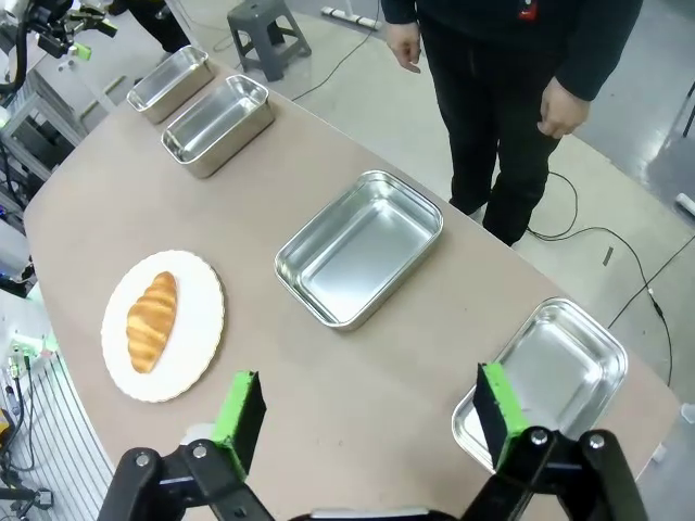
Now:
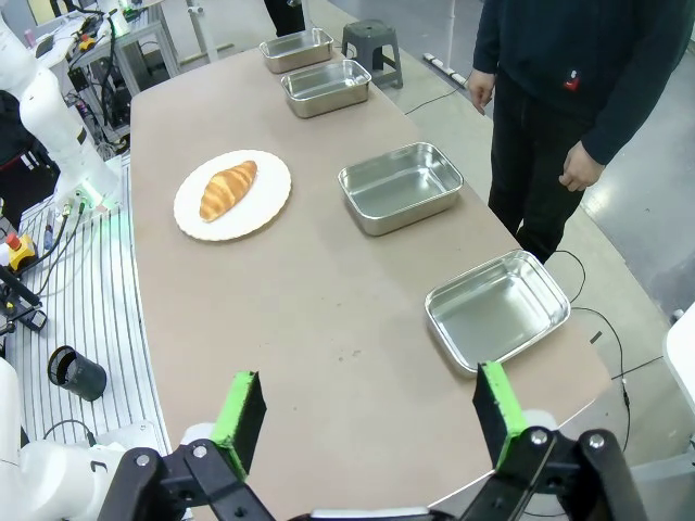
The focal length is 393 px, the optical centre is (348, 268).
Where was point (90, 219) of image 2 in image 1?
[42, 367]
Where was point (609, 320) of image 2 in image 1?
[616, 231]
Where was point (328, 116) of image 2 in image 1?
[234, 162]
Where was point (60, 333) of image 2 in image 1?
[71, 504]
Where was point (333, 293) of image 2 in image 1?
[330, 428]
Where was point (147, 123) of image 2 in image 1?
[44, 245]
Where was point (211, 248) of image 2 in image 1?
[163, 407]
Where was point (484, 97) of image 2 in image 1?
[413, 52]
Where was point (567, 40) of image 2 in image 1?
out of view
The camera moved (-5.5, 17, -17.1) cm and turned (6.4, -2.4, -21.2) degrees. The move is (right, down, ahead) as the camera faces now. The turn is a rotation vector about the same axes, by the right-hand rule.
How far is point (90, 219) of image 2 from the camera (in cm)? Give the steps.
Match in image 1: (42, 367)
Lens distortion: too large to triangulate
Depth ≈ 89.6 cm
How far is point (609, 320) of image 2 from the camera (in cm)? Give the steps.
Match in image 1: (616, 231)
Lens distortion: too large to triangulate
Depth ≈ 138.9 cm
